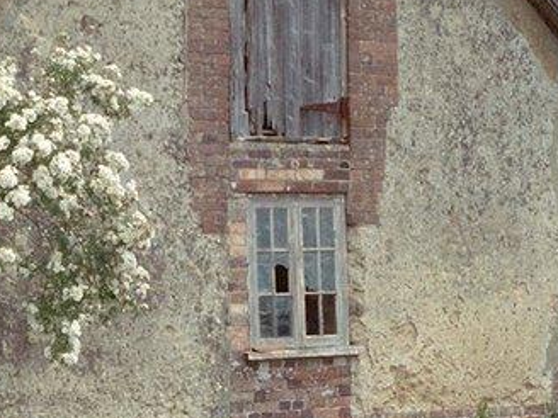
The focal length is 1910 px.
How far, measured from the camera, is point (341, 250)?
1651 cm

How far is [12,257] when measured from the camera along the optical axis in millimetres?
13206

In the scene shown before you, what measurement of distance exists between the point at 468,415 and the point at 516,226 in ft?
5.94

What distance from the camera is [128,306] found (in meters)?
14.2

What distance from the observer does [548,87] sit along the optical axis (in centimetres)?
1799

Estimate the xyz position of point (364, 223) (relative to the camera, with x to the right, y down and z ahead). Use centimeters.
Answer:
(74, 12, 1658)

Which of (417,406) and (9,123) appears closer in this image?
(9,123)

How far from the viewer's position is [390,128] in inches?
663

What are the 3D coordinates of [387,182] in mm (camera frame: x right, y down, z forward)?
(941, -232, 16754)

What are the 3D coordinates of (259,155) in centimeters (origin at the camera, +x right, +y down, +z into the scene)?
(-16, -45, 1599)

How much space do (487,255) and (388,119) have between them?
1.65 m

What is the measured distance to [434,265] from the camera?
17.1 meters

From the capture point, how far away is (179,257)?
1540cm

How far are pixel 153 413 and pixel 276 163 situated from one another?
2.41 meters

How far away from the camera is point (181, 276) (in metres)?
15.4

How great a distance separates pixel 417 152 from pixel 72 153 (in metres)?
4.50

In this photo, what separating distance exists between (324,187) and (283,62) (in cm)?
114

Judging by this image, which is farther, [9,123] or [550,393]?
[550,393]

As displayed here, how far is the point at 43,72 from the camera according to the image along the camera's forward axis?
14357mm

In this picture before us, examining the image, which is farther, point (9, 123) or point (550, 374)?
point (550, 374)

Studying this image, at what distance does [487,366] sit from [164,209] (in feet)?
12.4
